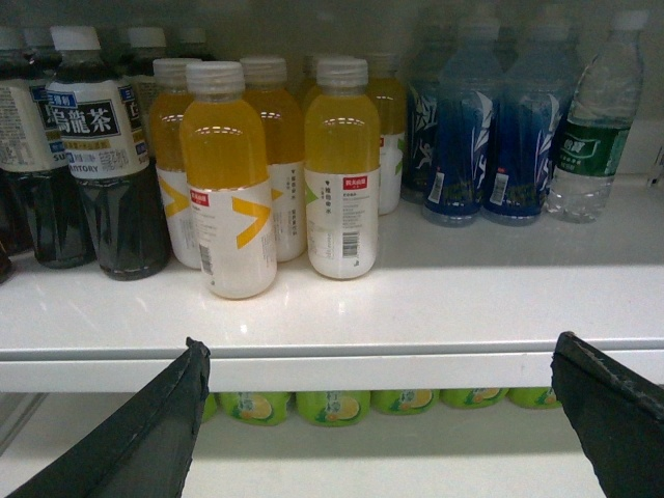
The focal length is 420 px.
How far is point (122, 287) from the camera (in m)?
0.374
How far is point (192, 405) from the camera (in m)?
0.088
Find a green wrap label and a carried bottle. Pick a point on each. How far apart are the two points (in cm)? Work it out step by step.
Green wrap label: pixel (591, 150), depth: about 44.3 cm
Carried bottle: pixel (222, 135), depth: about 29.4 cm
Offset in the image plane: about 35.5 cm
Depth offset = 44.3 - 29.4 = 14.9 cm
Distance = sqrt(offset in the image plane^2 + depth offset^2) = sqrt(35.5^2 + 14.9^2) = 38.5 cm
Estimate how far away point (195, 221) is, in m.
0.323
